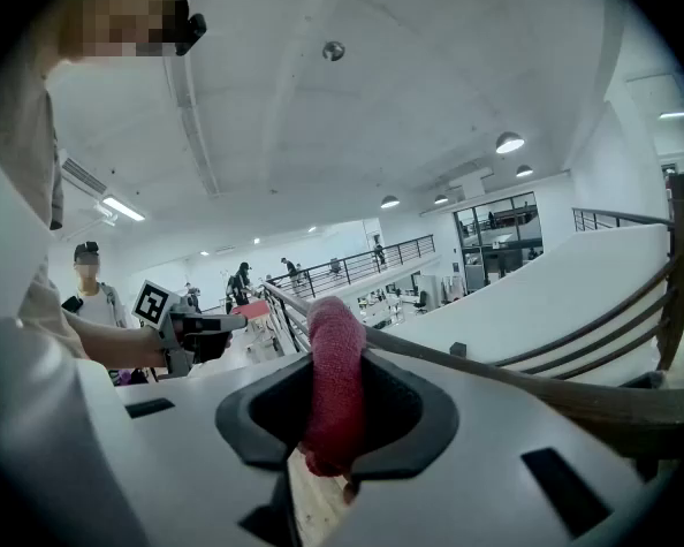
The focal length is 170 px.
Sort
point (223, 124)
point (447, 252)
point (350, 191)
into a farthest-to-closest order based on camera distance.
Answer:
point (447, 252), point (350, 191), point (223, 124)

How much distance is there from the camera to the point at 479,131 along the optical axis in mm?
2930

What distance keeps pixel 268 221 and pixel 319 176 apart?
6.151 feet

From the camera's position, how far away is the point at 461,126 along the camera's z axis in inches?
112.64

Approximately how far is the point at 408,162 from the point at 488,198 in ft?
11.834

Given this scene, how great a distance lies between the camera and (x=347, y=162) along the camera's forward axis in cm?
408.7

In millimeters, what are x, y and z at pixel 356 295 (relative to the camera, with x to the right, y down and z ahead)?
(478, 732, 5778)

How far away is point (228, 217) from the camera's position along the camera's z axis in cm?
379.0

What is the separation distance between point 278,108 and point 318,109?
0.698m

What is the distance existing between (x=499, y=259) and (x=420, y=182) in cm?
457.6

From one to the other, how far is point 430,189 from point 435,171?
183.1 centimetres

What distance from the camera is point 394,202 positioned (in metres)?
4.354

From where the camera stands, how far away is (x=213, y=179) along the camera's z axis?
2741 mm

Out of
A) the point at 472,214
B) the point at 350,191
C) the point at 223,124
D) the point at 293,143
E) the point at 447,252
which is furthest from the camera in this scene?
the point at 447,252

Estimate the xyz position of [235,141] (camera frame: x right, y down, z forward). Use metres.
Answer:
(-1.943, -2.390, 2.381)

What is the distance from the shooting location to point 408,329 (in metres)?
2.555

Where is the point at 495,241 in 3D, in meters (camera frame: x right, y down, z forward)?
(6.333, -1.258, 5.750)

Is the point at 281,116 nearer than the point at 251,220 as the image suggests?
Yes

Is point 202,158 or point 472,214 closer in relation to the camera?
point 202,158

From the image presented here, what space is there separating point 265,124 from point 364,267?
212.46 inches

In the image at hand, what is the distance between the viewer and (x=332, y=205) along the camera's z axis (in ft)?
16.743

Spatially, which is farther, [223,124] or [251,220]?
[251,220]

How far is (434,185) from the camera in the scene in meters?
6.583
